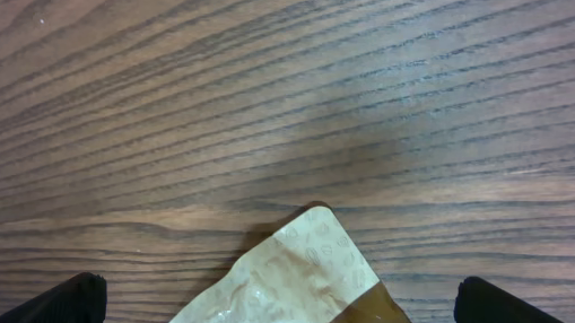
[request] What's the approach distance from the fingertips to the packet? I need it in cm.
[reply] about 4.8 centimeters
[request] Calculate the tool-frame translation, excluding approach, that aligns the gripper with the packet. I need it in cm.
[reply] 0.7 centimeters right; 5.5 centimeters down
